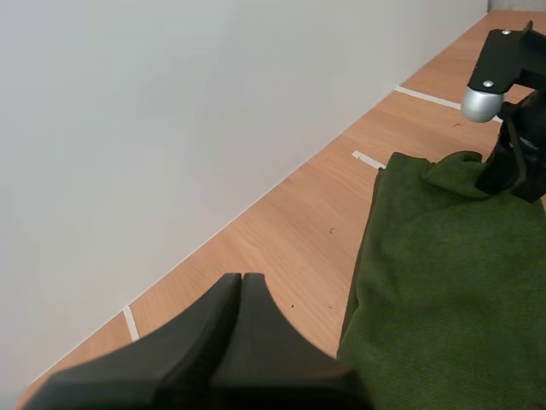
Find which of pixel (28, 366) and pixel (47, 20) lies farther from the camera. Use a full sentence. Of pixel (28, 366) and pixel (47, 20), the one with the larger depth is pixel (28, 366).
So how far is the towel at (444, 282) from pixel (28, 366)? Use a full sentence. As the crow flies, the towel at (444, 282) to pixel (28, 366) is 23.1 inches.
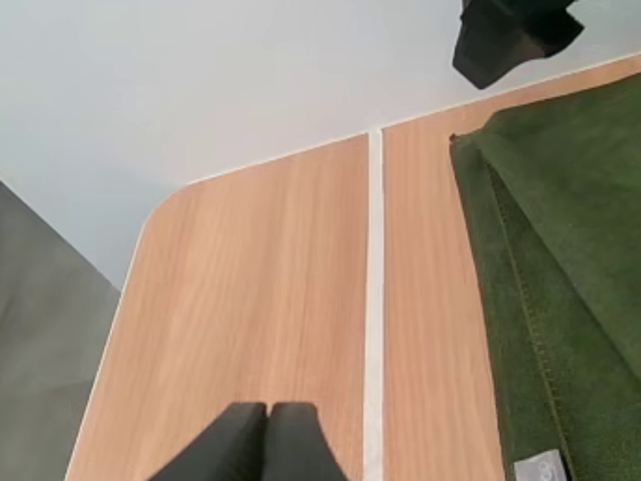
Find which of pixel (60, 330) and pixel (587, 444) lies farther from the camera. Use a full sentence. Of pixel (60, 330) and pixel (587, 444), the one with the larger depth is pixel (60, 330).
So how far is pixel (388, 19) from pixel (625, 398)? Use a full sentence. As the crow flies, pixel (388, 19) to pixel (625, 398) is 12.0 inches.
